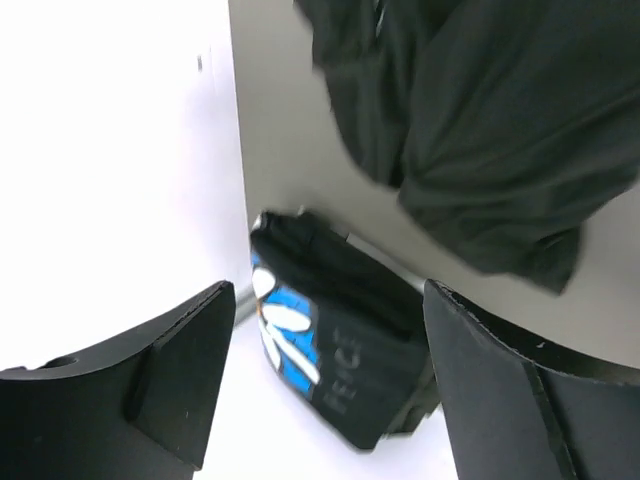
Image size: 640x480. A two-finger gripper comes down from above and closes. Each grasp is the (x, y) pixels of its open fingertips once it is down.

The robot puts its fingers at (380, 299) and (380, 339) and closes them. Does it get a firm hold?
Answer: Yes

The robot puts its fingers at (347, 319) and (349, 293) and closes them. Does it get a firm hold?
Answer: Yes

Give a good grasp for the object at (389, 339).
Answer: [[342, 323], [379, 298]]

